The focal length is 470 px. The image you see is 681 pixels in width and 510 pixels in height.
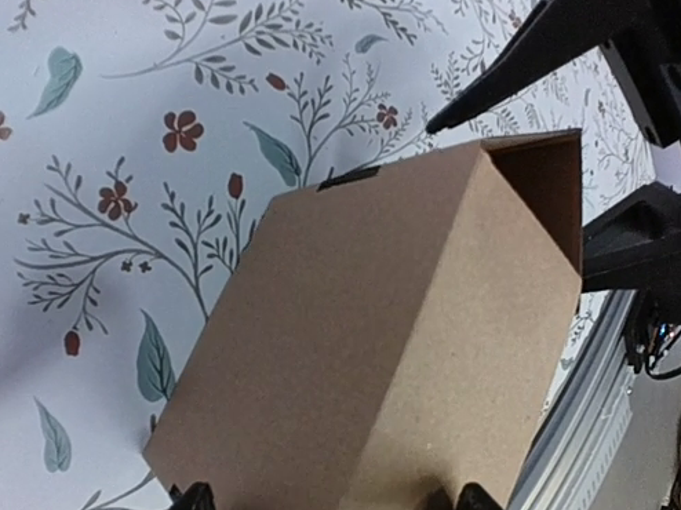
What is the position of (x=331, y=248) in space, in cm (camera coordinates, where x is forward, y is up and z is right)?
(12.3, 0.2, -0.2)

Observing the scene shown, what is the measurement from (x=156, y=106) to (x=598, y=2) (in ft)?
0.478

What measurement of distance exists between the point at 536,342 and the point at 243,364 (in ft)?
0.258

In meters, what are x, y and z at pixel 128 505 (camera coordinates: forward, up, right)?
(0.142, -0.090, -0.077)

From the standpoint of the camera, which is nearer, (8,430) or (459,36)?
(8,430)

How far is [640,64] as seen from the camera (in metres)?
0.131

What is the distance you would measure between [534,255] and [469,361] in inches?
1.37

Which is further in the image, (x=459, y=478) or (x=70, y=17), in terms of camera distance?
(x=70, y=17)

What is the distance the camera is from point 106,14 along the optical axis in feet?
0.470

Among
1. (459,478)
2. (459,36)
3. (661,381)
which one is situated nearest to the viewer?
(459,478)

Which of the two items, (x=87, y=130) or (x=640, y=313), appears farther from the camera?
(x=640, y=313)

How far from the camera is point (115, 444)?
5.57 inches

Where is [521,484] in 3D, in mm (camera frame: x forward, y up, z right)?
(305, -171, 136)

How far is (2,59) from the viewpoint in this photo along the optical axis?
0.397 ft

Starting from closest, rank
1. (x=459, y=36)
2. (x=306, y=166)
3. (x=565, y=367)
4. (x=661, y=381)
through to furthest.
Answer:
1. (x=306, y=166)
2. (x=459, y=36)
3. (x=565, y=367)
4. (x=661, y=381)

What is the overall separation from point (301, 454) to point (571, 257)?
9.7cm

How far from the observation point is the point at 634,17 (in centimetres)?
9.3

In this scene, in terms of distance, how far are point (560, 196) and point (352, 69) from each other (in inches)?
4.91

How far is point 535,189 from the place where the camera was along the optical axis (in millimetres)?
131

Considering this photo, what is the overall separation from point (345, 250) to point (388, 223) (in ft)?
0.046

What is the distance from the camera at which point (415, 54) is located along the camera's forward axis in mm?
240

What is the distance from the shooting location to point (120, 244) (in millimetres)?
148

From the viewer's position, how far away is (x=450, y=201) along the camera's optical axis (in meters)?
0.098
